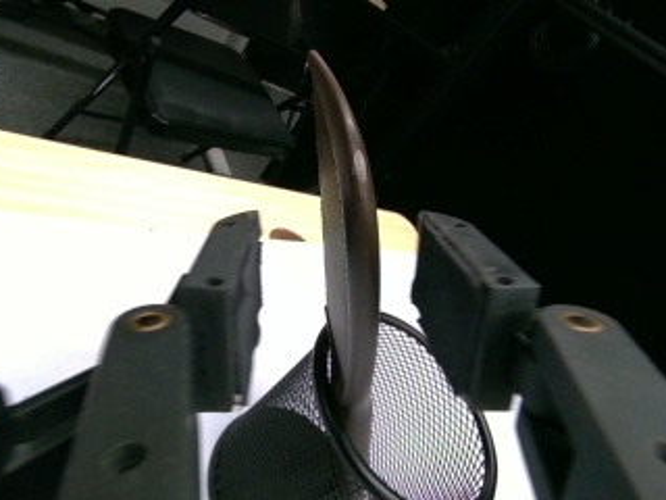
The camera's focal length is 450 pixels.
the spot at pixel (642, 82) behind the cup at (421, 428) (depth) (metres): 0.773
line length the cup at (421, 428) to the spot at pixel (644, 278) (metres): 0.965
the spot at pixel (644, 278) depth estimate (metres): 0.967
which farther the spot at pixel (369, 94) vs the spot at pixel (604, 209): spot at pixel (369, 94)
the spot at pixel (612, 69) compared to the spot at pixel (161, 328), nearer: spot at pixel (161, 328)
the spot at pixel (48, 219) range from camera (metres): 0.252
